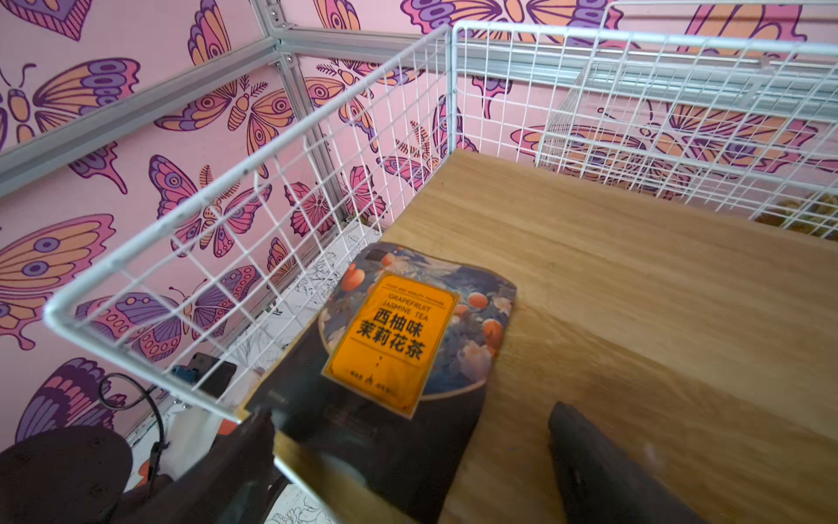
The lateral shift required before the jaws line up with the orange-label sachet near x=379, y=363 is 0.013 m left.
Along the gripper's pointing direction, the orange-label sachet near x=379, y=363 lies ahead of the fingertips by 0.018 m.
